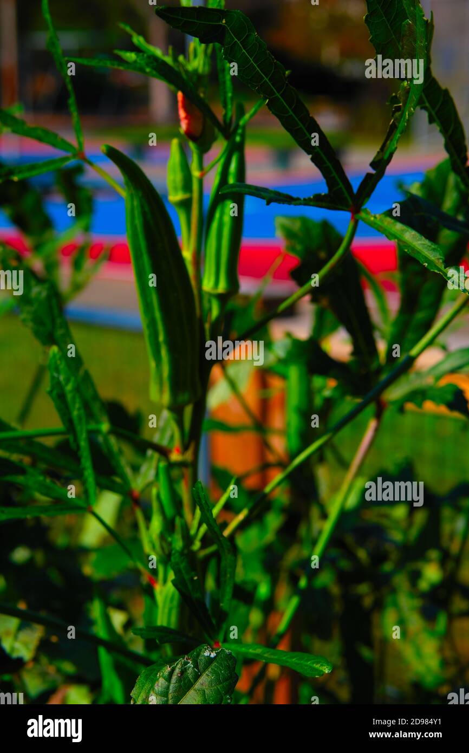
depth check: the serrated leaf near (264, 83) vs the okra stem near (196, 224), which is farther okra stem
how big is the ridged okra pod near (160, 291) lengthwise
(in centimetres) Number only. 15.4
How wide is the ridged okra pod near (160, 291) where the fingers would close on it in centimetres? Number only. 3.0
Say the depth of the ridged okra pod near (160, 291). (in centimetres) Number only. 77.5
